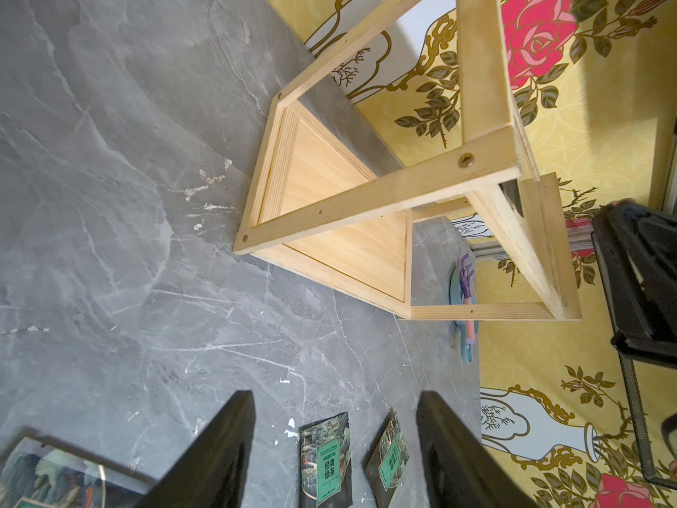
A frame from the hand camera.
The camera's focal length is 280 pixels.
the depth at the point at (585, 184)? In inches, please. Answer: 23.6 in
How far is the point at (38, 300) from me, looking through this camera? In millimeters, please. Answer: 164 mm
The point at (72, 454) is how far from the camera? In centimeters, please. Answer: 16.8 cm
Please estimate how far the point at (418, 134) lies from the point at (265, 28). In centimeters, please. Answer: 32.0 cm
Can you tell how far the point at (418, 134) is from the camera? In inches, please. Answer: 21.2 in
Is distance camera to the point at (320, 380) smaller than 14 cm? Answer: nope
